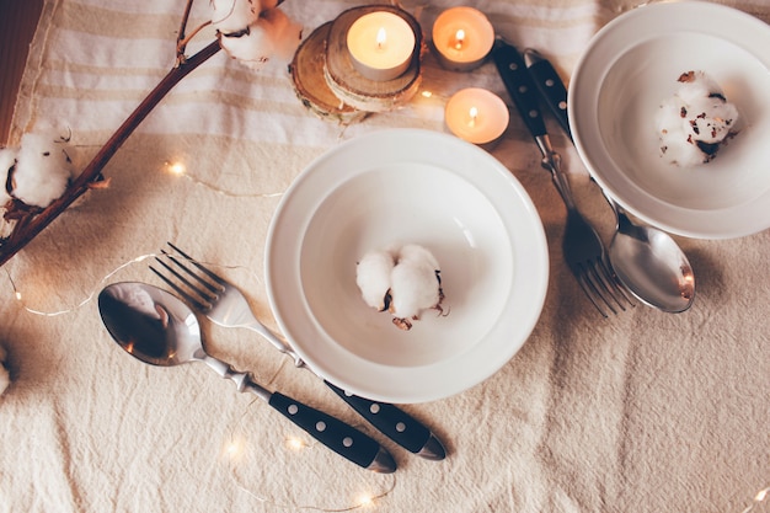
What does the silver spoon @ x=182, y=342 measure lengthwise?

The true length of the silver spoon @ x=182, y=342, not its pixel size, is 204 mm.

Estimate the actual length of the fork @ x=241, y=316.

The overall length of the fork @ x=241, y=316 works out to 211 mm.

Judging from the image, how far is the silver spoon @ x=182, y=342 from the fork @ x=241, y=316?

The distance of the silver spoon @ x=182, y=342 from the fork @ x=241, y=316 is about 38 mm.

